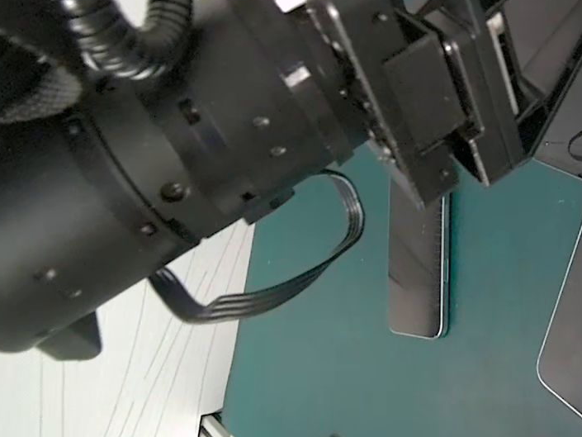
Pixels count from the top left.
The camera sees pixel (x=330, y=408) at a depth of 0.575 m.
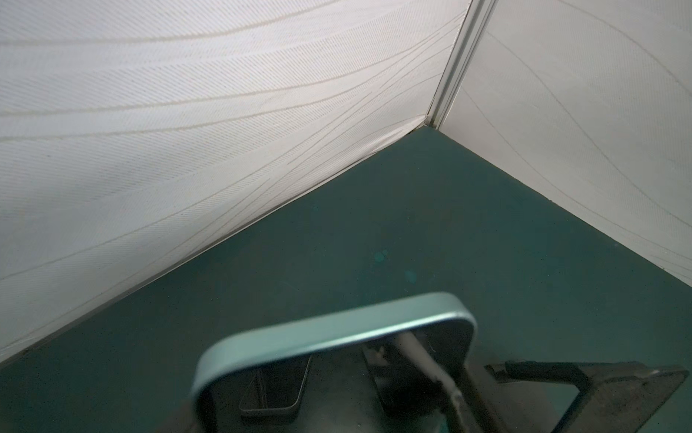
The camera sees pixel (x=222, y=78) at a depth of 0.202 m.
